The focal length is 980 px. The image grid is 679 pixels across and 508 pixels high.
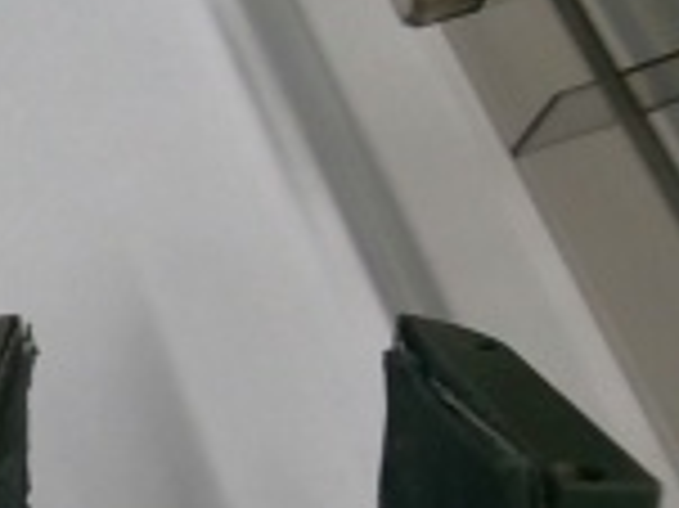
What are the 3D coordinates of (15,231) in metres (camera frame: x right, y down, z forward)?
(-0.056, -0.004, 0.163)

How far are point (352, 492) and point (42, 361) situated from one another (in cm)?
5.5

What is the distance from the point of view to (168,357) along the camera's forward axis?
0.16m

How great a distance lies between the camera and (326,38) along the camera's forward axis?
0.19m

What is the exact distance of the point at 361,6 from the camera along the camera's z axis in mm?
199

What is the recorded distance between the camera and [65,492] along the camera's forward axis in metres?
0.15

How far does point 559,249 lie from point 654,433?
3.6cm

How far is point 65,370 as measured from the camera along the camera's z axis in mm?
156

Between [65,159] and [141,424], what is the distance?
50 millimetres

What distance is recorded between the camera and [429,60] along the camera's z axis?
0.651ft

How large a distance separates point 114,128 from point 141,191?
0.044 ft

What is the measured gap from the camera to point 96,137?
174 mm

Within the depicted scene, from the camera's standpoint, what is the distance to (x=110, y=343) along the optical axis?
160 millimetres

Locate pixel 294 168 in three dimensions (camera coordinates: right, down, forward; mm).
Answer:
(-9, -15, 182)

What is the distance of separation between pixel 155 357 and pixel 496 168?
74 mm

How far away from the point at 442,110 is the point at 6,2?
8.5 cm

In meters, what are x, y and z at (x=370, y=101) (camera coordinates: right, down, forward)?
(0.005, -0.028, 0.192)

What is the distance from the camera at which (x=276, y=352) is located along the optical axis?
0.549 ft
